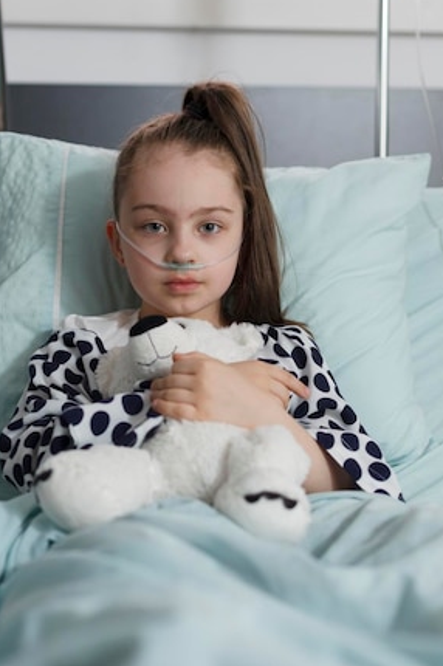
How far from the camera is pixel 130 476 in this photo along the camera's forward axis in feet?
3.57

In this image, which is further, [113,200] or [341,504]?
[113,200]

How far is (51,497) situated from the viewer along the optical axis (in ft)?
3.38

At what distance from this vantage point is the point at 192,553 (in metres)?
0.82

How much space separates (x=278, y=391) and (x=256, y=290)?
24 centimetres

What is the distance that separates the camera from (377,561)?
0.94 m

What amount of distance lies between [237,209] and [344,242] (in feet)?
0.82

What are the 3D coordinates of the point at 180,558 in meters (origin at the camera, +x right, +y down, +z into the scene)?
(-0.03, 0.16, 0.80)

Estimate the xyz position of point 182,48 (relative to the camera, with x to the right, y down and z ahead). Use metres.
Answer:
(-0.08, -0.59, 2.41)

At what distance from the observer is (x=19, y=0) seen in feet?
7.66

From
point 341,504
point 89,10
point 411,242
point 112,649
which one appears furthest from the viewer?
point 89,10

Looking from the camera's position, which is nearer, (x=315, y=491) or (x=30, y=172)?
(x=315, y=491)

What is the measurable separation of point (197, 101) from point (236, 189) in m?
0.16

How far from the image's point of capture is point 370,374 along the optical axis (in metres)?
1.56

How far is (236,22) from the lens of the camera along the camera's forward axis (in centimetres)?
240

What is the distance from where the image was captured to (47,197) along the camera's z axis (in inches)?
64.7

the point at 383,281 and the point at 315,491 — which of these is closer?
the point at 315,491

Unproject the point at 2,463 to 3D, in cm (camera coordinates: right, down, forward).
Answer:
(-28, 16, 145)

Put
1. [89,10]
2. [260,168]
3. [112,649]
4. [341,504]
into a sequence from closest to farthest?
1. [112,649]
2. [341,504]
3. [260,168]
4. [89,10]

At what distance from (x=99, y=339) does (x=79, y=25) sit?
1129mm

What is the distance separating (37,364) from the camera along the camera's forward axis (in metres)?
1.42

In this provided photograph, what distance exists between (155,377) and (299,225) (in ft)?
1.45

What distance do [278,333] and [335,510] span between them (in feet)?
1.27
